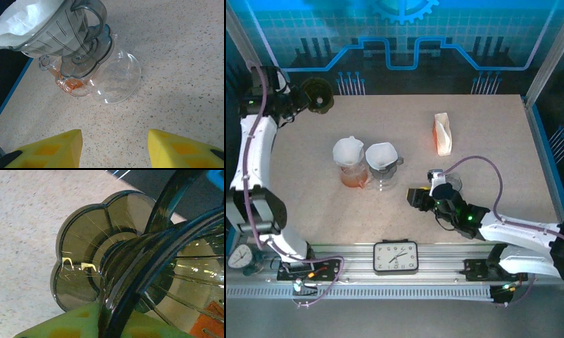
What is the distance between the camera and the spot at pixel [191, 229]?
It's roughly 65 mm from the lens.
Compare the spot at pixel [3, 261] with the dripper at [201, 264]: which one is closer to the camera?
Should be the dripper at [201, 264].
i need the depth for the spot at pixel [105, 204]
132 mm.
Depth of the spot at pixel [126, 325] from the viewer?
Maybe 72 mm.
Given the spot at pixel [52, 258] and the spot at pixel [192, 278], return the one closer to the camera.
The spot at pixel [192, 278].
